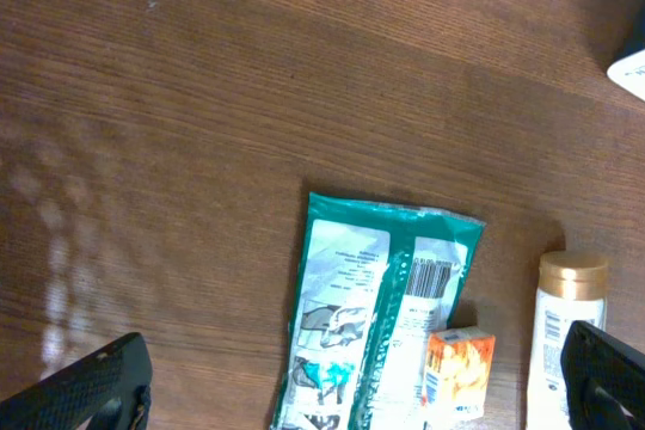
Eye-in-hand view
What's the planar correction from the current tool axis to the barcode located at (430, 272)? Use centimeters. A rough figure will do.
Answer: 7 right; 10 down
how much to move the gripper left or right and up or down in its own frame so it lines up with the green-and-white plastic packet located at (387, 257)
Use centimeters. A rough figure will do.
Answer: 3 right; 9 down
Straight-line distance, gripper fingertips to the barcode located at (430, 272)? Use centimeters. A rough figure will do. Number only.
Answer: 22
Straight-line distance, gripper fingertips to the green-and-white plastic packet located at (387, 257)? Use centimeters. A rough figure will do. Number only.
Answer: 20
